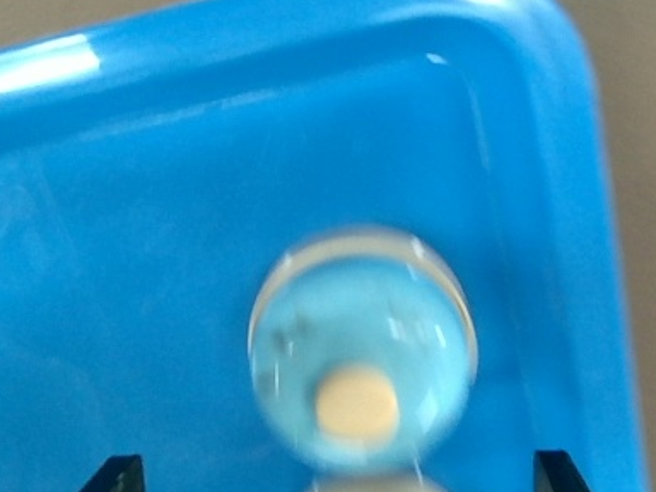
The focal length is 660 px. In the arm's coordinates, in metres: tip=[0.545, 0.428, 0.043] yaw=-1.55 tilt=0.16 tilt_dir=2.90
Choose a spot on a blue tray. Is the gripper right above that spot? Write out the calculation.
Blue tray: at (65, 212)
Going straight down, the gripper lands at: (339, 465)
Gap right in the picture ≈ -0.081 m
Gap up in the picture ≈ 0.055 m
Picture right, in the arm's axes = (cos(yaw), sin(yaw)) = (cos(-1.55), sin(-1.55)) = (0.021, -1.000)
Picture up, in the arm's axes = (-sin(yaw), cos(yaw)) = (1.000, 0.021)
Move = gap right * picture right + gap up * picture up = -0.081 * (0.021, -1.000) + 0.055 * (1.000, 0.021) = (0.053, 0.082) m
New position = tip + move = (0.545, 0.428) + (0.053, 0.082) = (0.598, 0.510) m
Distance to move = sqrt(0.053^2 + 0.082^2) = 0.098 m
Lined up (within 0.02 m)? 0.098 >= 0.02, so no
